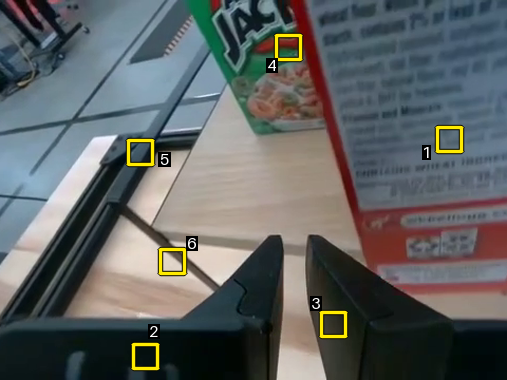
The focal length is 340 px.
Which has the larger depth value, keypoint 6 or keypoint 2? Keypoint 6
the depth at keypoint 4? 15.7 cm
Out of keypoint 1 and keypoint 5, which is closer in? Keypoint 1
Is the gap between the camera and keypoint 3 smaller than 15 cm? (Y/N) Y
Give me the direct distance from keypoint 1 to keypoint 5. 15.7 cm
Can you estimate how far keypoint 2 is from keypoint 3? 5.3 cm
